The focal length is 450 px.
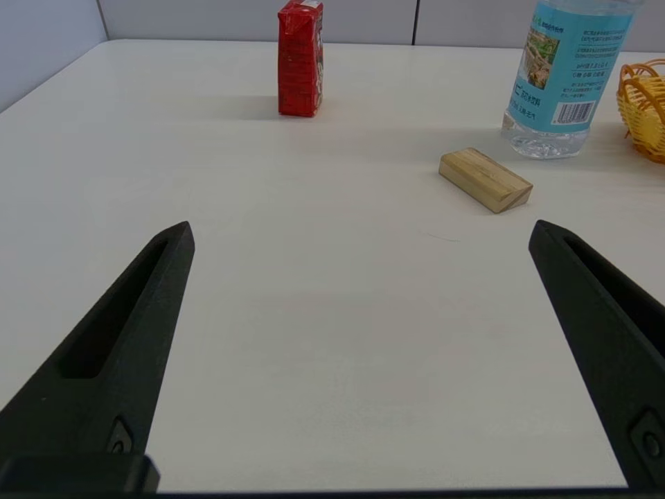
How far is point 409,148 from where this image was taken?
373 millimetres

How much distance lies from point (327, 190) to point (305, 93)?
0.127 metres

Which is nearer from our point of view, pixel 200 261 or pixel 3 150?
pixel 200 261

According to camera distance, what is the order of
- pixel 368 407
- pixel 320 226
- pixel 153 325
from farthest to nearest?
1. pixel 320 226
2. pixel 368 407
3. pixel 153 325

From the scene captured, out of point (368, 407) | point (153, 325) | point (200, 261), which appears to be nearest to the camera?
point (153, 325)

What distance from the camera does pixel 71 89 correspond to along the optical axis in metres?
0.460

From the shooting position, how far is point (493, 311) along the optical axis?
0.233 m

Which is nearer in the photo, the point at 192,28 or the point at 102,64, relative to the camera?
the point at 102,64

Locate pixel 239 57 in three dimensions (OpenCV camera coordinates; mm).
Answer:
(-114, -234, 548)

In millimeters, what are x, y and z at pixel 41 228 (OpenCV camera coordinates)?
(-184, -13, 281)

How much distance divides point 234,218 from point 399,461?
0.181m

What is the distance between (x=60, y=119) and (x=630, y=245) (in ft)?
1.524

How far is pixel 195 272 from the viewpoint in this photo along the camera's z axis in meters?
0.252

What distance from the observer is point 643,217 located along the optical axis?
300 mm

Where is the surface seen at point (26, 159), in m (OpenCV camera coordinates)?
(-0.238, -0.070, 0.346)

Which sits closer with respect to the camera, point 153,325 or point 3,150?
point 153,325

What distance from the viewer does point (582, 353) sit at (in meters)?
0.096

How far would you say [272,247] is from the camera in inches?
10.61

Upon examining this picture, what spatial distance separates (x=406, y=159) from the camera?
357 millimetres

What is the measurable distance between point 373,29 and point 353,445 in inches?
21.75

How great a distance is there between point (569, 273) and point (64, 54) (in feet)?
1.943

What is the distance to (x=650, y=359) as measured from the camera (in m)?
0.075

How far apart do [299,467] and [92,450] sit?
120 millimetres
